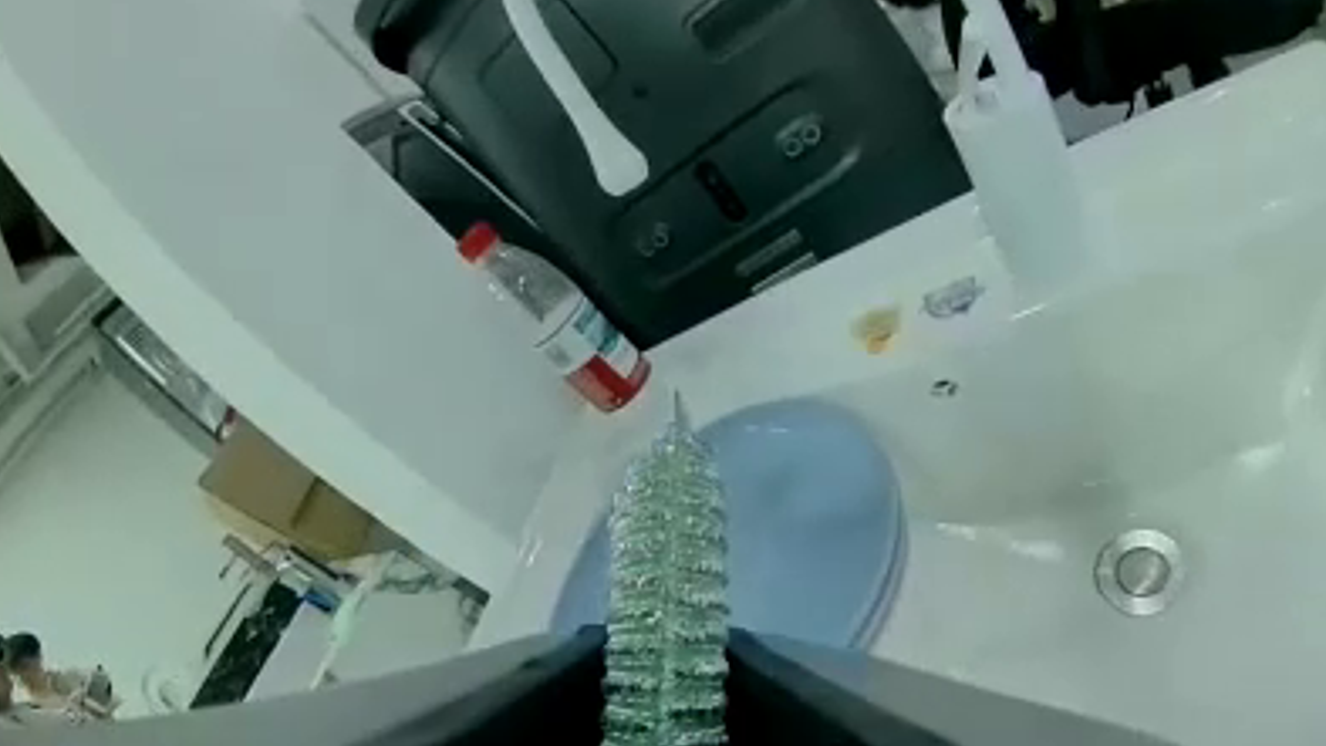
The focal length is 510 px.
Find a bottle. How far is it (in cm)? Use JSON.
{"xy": [578, 345], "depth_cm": 41.4}
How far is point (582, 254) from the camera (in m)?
0.727
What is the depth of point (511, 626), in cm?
37.6
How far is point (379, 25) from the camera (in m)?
0.504
